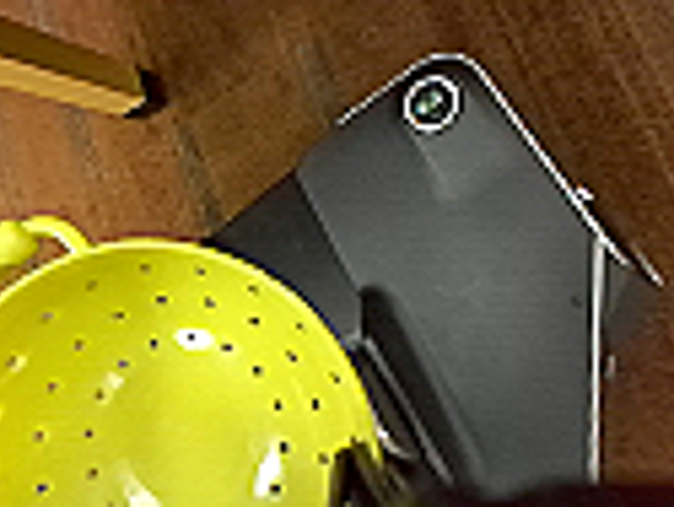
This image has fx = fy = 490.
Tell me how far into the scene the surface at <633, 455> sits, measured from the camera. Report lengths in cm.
70 centimetres
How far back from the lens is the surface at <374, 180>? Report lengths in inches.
21 inches
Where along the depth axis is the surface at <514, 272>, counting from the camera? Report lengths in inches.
18 inches
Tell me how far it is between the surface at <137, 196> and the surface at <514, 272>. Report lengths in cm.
85 centimetres
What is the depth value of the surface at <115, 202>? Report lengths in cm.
107 centimetres
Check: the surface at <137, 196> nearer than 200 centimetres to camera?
yes
